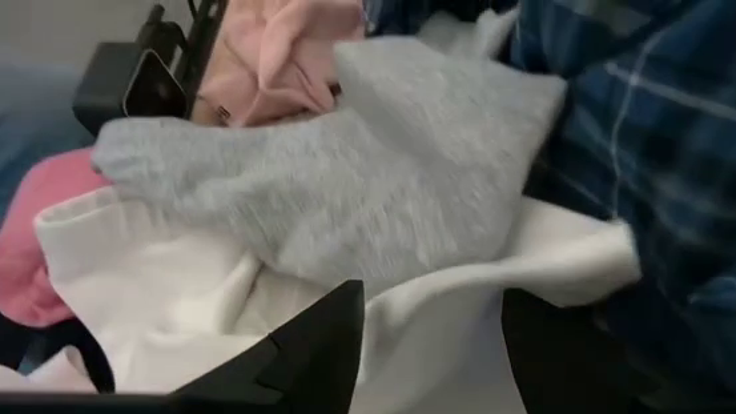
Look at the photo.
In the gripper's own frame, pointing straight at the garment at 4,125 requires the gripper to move up.
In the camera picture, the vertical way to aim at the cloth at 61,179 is up.
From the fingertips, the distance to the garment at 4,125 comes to 29.8 cm.
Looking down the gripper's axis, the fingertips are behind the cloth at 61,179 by 10.1 cm.
